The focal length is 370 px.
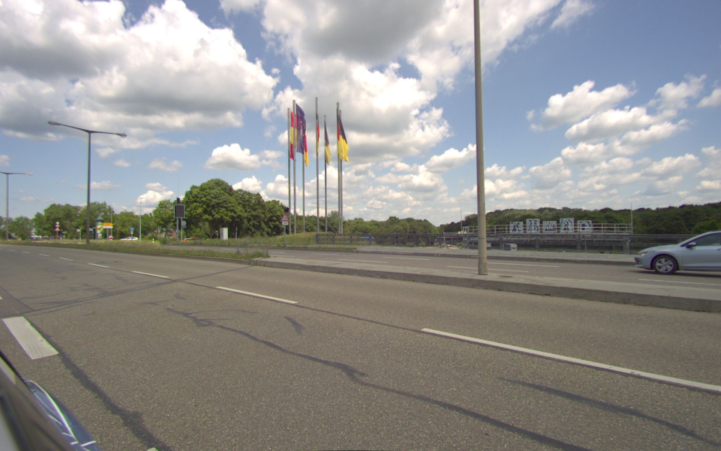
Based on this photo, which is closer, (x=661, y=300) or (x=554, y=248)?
(x=661, y=300)

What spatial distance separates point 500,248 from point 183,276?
65.1 feet

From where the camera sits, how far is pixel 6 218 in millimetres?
54087

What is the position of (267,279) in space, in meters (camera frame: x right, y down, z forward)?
(-2.38, 1.45, 10.25)

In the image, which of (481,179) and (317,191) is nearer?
(481,179)

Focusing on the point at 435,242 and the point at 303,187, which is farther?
the point at 303,187

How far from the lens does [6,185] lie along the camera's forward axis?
5430 cm

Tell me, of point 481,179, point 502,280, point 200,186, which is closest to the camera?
point 502,280

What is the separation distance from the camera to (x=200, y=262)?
16.1 m

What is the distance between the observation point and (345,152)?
56.9 m

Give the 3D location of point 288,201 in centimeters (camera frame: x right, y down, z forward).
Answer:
(-985, -334, 5610)

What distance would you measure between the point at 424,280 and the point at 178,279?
22.6 ft

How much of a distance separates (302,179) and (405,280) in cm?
5146

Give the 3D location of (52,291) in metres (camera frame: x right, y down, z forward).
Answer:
(-7.39, 1.59, 9.17)

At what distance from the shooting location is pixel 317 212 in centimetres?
5179

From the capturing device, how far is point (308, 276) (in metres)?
10.4

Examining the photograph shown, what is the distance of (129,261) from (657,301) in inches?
785

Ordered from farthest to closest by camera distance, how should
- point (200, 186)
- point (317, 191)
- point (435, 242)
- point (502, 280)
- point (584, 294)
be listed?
point (200, 186)
point (317, 191)
point (435, 242)
point (502, 280)
point (584, 294)

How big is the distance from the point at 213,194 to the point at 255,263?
61.1 m

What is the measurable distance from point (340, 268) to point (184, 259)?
10.4 meters

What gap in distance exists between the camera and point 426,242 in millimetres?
28396

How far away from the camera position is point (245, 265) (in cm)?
1450

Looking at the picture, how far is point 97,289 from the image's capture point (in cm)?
913
